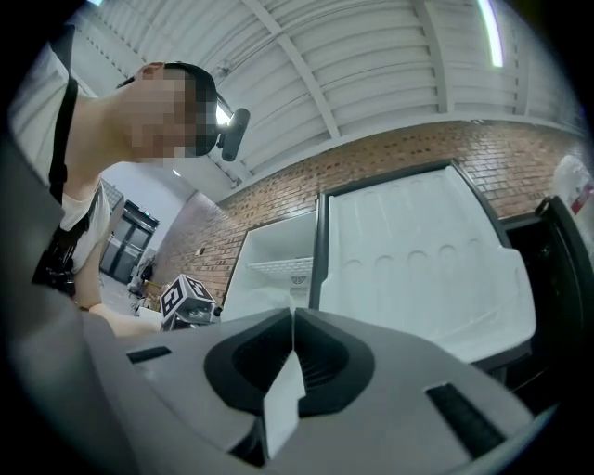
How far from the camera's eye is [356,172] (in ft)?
3.21

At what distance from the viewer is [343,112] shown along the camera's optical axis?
124.5cm

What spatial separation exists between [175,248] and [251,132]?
2934mm

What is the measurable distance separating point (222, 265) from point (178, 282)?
120.5cm

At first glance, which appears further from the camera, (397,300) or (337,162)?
(337,162)

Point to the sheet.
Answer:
[284,398]

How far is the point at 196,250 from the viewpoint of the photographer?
1.83 meters

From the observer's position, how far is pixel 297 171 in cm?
144.9

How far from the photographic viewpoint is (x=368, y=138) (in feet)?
3.76

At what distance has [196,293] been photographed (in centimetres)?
19.7

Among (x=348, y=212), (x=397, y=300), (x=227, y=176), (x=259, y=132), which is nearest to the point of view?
(x=397, y=300)

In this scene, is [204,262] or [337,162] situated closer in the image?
[337,162]

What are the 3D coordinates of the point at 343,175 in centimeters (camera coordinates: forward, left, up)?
(103.4, -37.8, 47.5)

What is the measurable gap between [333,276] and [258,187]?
5.695ft

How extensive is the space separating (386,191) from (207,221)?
2602 millimetres

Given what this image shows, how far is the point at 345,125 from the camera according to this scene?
1.36m

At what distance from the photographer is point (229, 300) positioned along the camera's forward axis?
484 mm

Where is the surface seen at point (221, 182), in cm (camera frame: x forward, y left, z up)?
(225.1, 134.6, 95.5)
